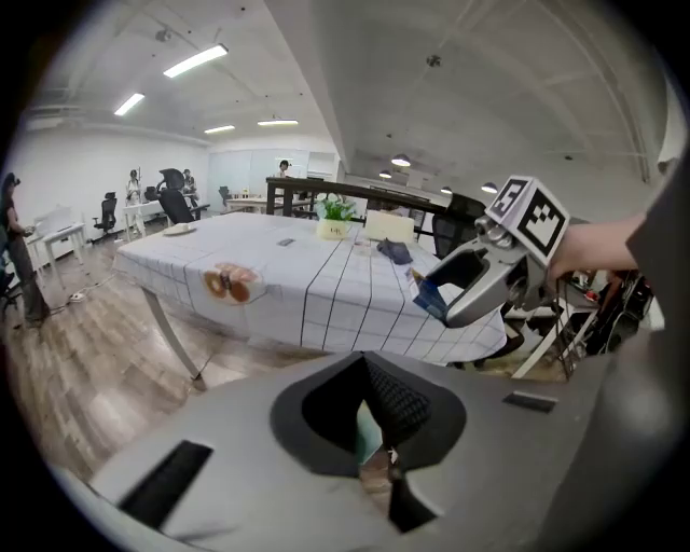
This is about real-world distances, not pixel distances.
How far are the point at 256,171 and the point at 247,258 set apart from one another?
5677 mm

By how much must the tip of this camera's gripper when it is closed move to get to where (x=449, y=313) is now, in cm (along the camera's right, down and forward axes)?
(8.5, -1.1, 3.9)

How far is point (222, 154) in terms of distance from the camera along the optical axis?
3.70 m

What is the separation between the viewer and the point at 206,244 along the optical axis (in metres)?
0.38

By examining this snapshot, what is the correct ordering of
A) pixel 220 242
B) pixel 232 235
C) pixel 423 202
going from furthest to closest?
1. pixel 423 202
2. pixel 232 235
3. pixel 220 242

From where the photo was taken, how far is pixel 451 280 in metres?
0.24

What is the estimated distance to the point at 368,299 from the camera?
294mm

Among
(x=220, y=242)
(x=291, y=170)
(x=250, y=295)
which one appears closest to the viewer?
(x=250, y=295)

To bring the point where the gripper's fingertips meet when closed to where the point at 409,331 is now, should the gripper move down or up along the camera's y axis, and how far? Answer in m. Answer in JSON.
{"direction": "down", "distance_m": 0.077}

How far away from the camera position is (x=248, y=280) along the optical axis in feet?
0.89

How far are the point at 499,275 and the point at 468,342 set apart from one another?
34.3cm

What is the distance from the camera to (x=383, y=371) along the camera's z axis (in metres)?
0.08

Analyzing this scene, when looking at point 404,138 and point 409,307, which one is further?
point 404,138

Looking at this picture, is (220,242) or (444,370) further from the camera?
(220,242)

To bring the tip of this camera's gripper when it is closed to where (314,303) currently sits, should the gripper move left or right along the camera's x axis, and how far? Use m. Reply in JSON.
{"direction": "left", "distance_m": 0.087}

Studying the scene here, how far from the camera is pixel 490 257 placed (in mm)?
157

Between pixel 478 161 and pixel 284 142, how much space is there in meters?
5.70

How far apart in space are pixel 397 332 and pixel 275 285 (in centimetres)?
26.3

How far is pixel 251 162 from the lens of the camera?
400.2 centimetres

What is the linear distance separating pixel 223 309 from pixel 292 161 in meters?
5.50

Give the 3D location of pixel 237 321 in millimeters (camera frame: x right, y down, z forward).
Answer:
(-269, 113, 309)

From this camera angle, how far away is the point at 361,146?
13.881 ft

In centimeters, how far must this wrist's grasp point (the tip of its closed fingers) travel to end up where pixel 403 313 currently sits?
21.7

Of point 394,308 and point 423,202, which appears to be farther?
point 423,202

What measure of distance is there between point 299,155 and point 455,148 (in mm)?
4459

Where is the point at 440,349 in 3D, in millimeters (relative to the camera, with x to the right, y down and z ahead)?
(216, 203, 371)

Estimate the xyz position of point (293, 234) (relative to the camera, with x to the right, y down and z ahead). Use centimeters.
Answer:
(-25.0, -14.8, 60.8)
